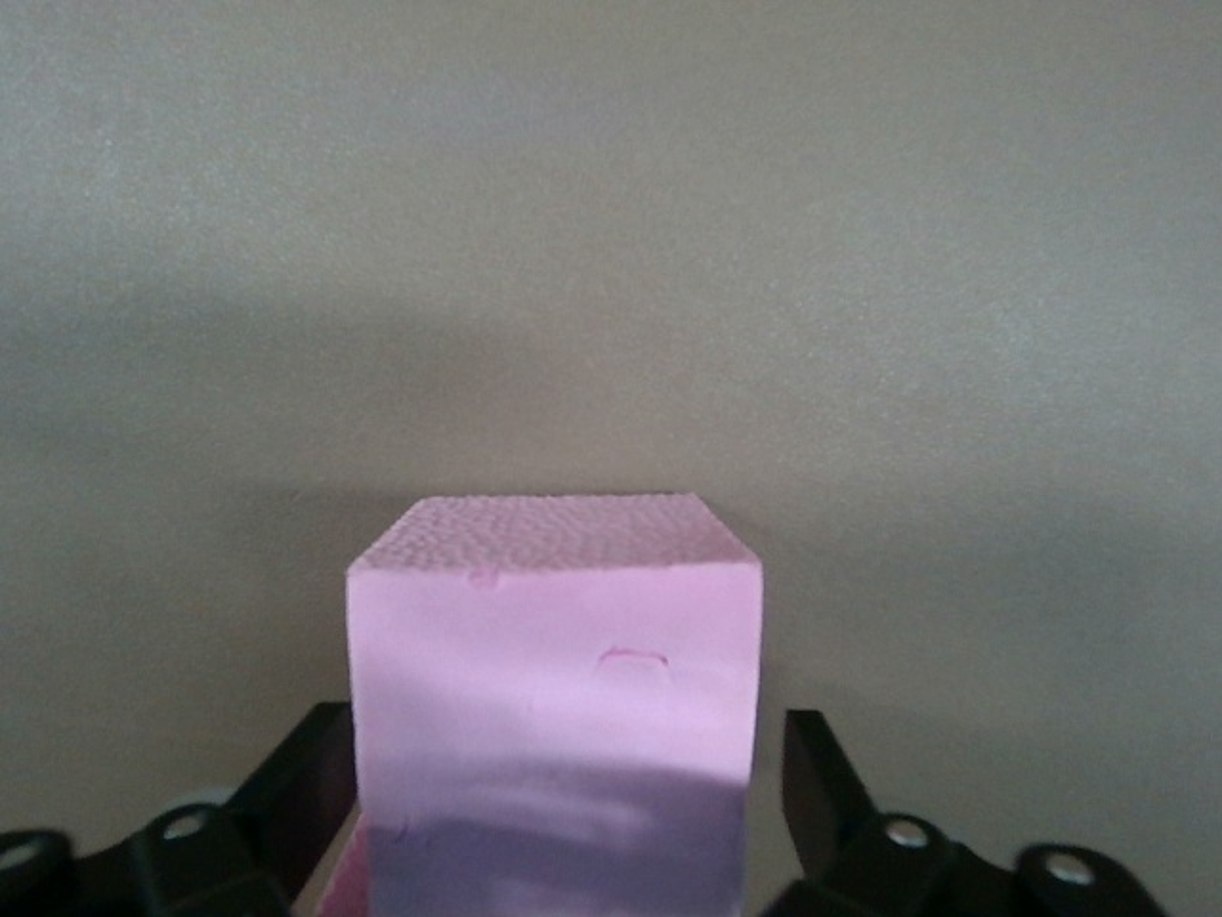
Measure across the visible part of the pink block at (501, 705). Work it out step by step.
True size: about 5.7 cm
Opposite edges: (354, 705), (755, 705)
Size in the image = 755 - 354 = 401 px
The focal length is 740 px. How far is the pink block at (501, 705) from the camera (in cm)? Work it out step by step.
Depth = focal length * true size / size in the image = 740 * 5.7 / 401 = 10.5 cm
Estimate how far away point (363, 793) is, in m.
0.106
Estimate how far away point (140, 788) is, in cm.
16.6
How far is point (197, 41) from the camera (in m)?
0.143
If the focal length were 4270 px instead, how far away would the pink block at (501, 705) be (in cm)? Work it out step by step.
Depth = focal length * true size / size in the image = 4270 * 5.7 / 401 = 60.7 cm
